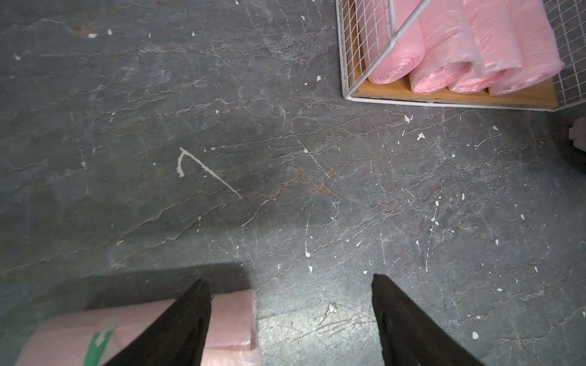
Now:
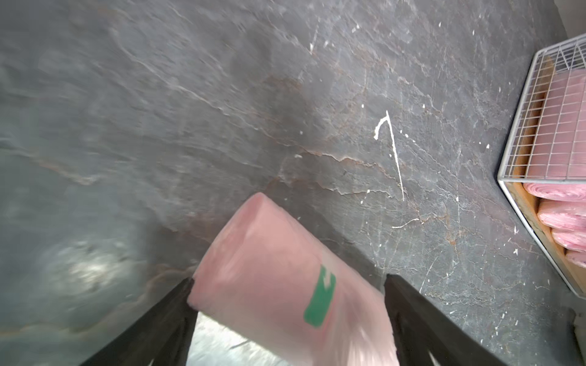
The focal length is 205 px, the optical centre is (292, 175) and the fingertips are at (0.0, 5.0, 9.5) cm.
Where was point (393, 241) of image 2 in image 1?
[250, 235]
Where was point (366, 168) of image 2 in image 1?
[186, 204]
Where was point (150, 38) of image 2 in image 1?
out of view
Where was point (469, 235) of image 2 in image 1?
[341, 168]
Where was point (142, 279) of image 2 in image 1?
out of view
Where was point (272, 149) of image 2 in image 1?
[96, 254]
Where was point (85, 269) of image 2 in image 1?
out of view
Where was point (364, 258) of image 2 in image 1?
[226, 266]
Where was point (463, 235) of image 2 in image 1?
[333, 173]
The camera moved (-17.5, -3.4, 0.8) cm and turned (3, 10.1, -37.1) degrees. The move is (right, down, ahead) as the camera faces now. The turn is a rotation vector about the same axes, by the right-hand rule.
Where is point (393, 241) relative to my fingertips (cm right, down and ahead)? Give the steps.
Same point in image 1: (250, 235)
Lens distortion: small
Corrected for the turn = (250, 235) rotated by (-3, -10.1, 37.1) degrees = (178, 198)
Parallax in x = 178 − 393 = -215 px
Pixels from centre = 178 − 292 = -114 px
Depth = (focal length × move right − pixels from centre × move ahead) / parallax = (205 × (-17.5) − (-114) × 0.8) / (-215) = (-3587.5 − (-91.2)) / (-215) = -3496.3 / (-215) = 16.3 cm
Right of the camera ≈ 8.1 cm
Down from the camera ≈ 4.9 cm
From the fingertips = (right, down, depth) − fingertips = (8.1, 4.9, 16.3) − (0.0, 5.0, 9.5) = (8.1, -0.1, 6.8) cm
Would closing now pinch that exact spot? no
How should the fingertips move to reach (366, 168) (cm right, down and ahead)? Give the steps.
Same point in image 1: (186, 204)
Lens distortion: small
Corrected for the turn = (186, 204) rotated by (-3, -10.1, 37.1) degrees = (138, 128)
Parallax in x = 138 − 366 = -228 px
Pixels from centre = 138 − 292 = -154 px
Depth = (focal length × move right − pixels from centre × move ahead) / parallax = (205 × (-17.5) − (-154) × 0.8) / (-228) = (-3587.5 − (-123.2)) / (-228) = -3464.3 / (-228) = 15.2 cm
Right of the camera = (x − centre x) × depth / focal length = (366 − 292) × 15.2 / 205 = 5.5 cm
Down from the camera = (y − centre y) × depth / focal length = (168 − 175) × 15.2 / 205 = -0.5 cm
From the fingertips = (right, down, depth) − fingertips = (5.5, -0.5, 15.2) − (0.0, 5.0, 9.5) = (5.5, -5.5, 5.7) cm
Would closing now pinch that exact spot? no
